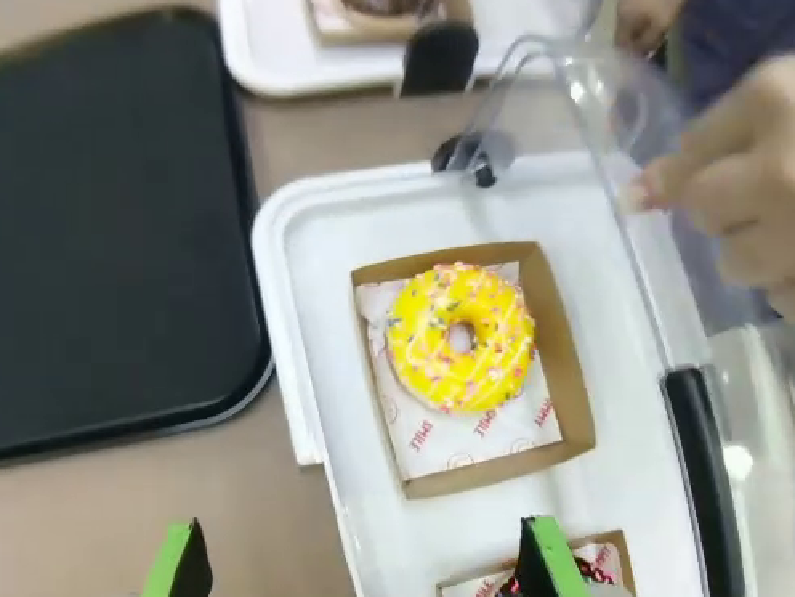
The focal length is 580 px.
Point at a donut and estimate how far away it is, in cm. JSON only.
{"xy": [457, 297], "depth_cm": 34.4}
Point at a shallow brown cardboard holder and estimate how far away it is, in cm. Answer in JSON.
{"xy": [553, 337], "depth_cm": 37.2}
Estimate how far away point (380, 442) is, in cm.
35.6
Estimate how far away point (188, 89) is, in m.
0.393
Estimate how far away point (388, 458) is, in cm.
35.5
